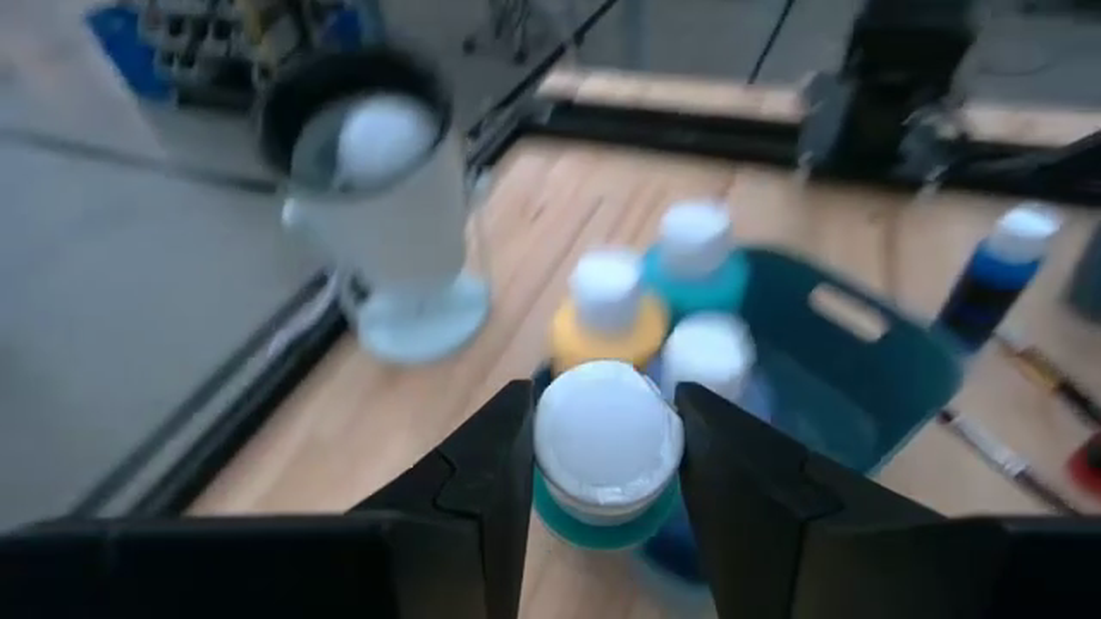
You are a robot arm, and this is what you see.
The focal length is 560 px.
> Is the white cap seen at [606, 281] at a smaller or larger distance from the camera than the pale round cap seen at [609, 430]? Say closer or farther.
farther
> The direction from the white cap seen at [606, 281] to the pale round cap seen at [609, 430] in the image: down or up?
down
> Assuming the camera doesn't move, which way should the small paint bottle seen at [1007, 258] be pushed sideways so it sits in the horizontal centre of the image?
left
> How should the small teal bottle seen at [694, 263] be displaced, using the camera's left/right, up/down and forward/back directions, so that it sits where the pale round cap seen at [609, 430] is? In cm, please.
left: 4.9; down: 4.2; back: 13.5
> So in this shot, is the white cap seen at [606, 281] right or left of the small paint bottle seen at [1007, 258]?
left
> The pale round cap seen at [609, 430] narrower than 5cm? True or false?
true
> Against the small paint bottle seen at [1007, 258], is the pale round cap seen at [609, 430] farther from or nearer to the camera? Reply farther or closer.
closer
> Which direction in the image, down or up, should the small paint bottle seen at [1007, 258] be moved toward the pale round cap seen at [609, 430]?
down
